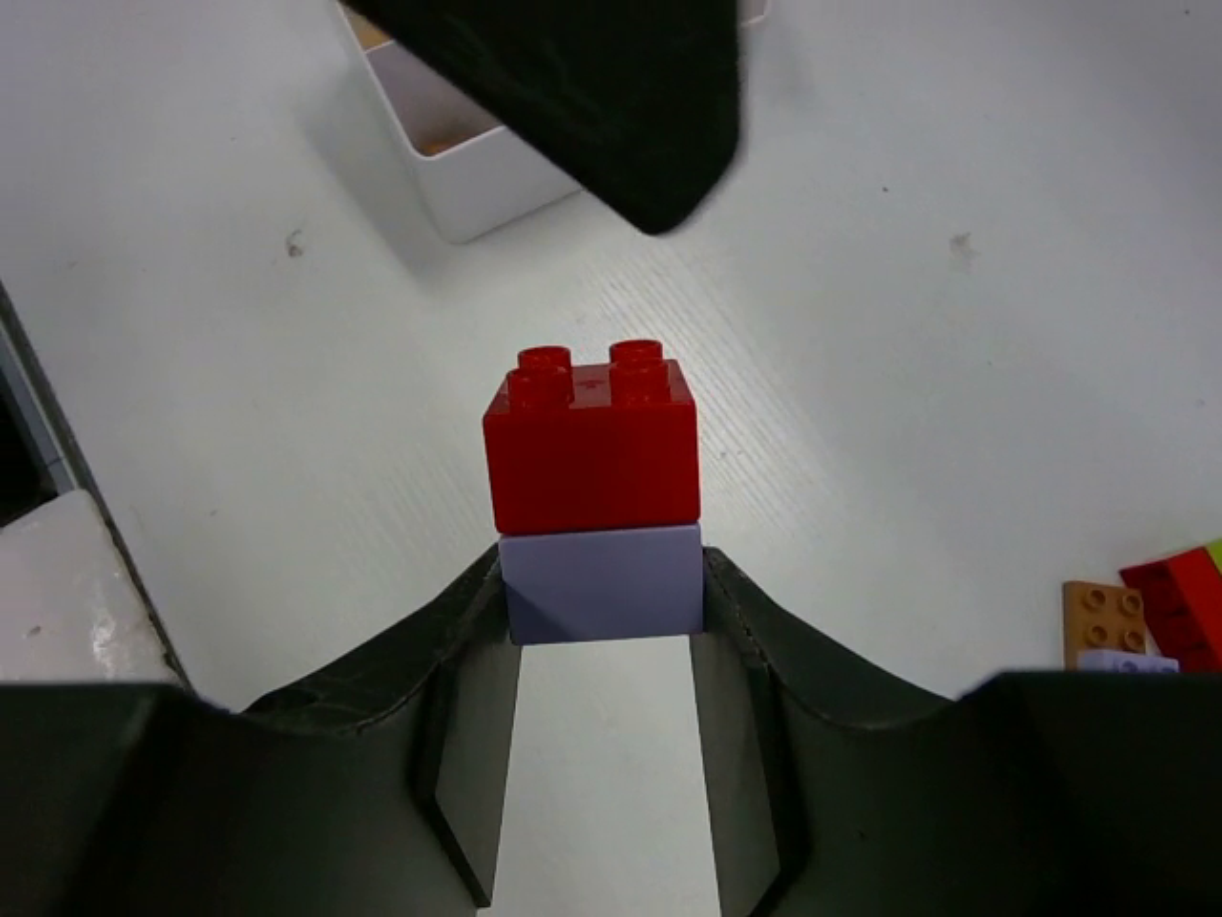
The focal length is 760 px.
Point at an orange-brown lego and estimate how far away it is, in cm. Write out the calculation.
Location: (1104, 616)
Edges: (1064, 624), (1144, 624)
Size in the image = 1144 - 1064 = 80 px
Actual size ≈ 3.4 cm
Depth = focal length × actual size / size in the image = 760 × 3.4 / 80 = 32.3 cm
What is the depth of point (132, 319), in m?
0.384
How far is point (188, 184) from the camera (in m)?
0.408
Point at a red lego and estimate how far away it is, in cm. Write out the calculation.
Location: (592, 444)
Edges: (486, 444), (696, 429)
Size in the image = √((696 - 486)² + (444 - 429)²) = 211 px
Actual size ≈ 3.1 cm
Depth = focal length × actual size / size in the image = 760 × 3.1 / 211 = 11.2 cm
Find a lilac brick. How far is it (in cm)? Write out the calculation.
Location: (621, 583)
Edges: (506, 592), (702, 578)
Size in the image = √((702 - 506)² + (592 - 578)²) = 196 px
Actual size ≈ 3.1 cm
Depth = focal length × actual size / size in the image = 760 × 3.1 / 196 = 12.0 cm
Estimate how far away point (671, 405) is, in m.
0.108
